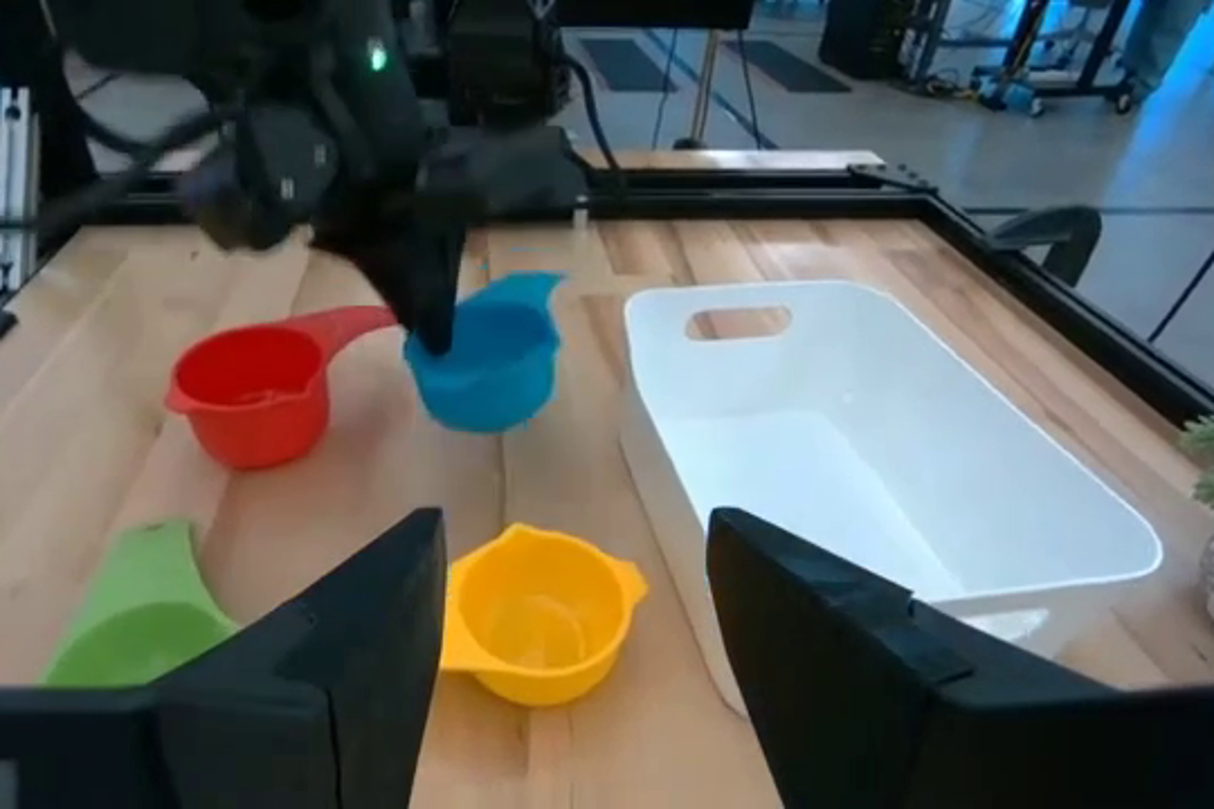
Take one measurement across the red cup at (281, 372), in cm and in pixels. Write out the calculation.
Physical size ≈ 7.4 cm
Endpoints: (272, 324), (298, 456)
Size in pixels = √((298 − 272)² + (456 − 324)²) = 135 px
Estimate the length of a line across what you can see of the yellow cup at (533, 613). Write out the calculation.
Physical size ≈ 6.6 cm
Endpoints: (498, 692), (568, 536)
Size in pixels = √((568 − 498)² + (692 − 536)²) = 171 px
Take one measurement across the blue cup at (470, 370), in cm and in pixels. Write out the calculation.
Physical size ≈ 7.2 cm
Endpoints: (420, 396), (557, 328)
Size in pixels = √((557 − 420)² + (396 − 328)²) = 153 px
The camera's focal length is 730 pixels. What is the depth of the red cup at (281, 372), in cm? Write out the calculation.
Depth = focal length × physical size ÷ size in pixels = 730 × 7.4 ÷ 135 = 40.0 cm
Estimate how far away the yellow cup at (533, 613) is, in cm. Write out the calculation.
Depth = focal length × physical size ÷ size in pixels = 730 × 6.6 ÷ 171 = 28.2 cm
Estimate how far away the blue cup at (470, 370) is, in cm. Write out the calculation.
Depth = focal length × physical size ÷ size in pixels = 730 × 7.2 ÷ 153 = 34.4 cm
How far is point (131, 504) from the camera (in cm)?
35.8
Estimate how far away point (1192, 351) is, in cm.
215.3
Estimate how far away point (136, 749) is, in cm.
3.5
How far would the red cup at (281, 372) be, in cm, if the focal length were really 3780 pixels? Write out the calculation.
Depth = focal length × physical size ÷ size in pixels = 3780 × 7.4 ÷ 135 = 207.2 cm
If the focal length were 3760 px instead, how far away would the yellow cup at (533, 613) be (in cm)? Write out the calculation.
Depth = focal length × physical size ÷ size in pixels = 3760 × 6.6 ÷ 171 = 145.1 cm
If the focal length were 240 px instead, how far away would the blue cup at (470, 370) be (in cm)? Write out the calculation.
Depth = focal length × physical size ÷ size in pixels = 240 × 7.2 ÷ 153 = 11.3 cm
